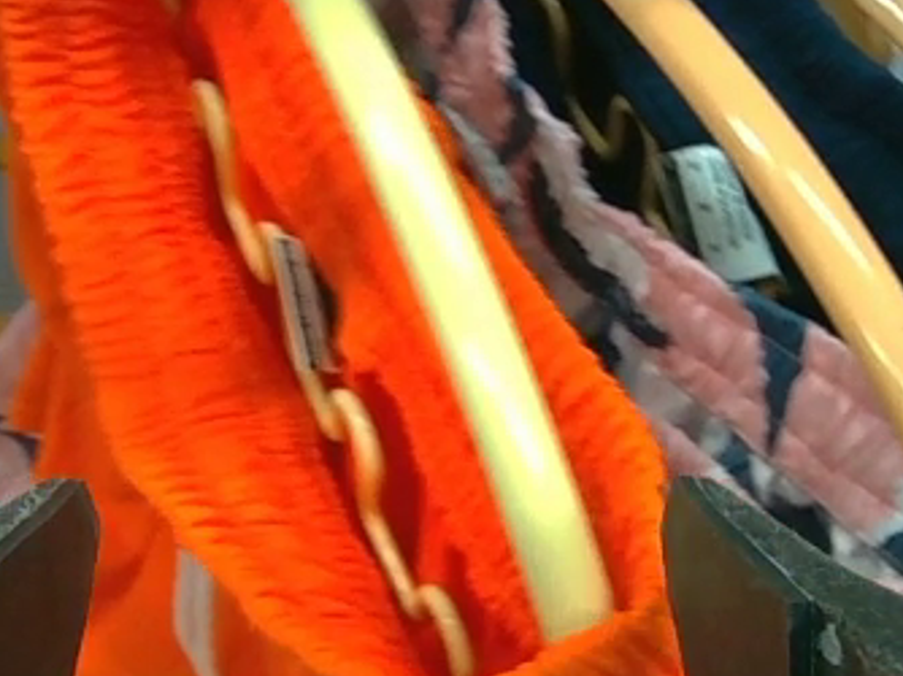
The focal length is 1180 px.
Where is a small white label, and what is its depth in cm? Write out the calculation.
Pixel: (287, 255)
Edge pixels: (288, 232), (316, 370)
Apparent size = √((316 - 288)² + (370 - 232)²) = 141 px
Real size ≈ 3.1 cm
Depth = focal length × real size / apparent size = 1180 × 3.1 / 141 = 25.9 cm
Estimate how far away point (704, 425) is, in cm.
22.3
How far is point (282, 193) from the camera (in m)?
0.25
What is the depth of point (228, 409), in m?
0.25
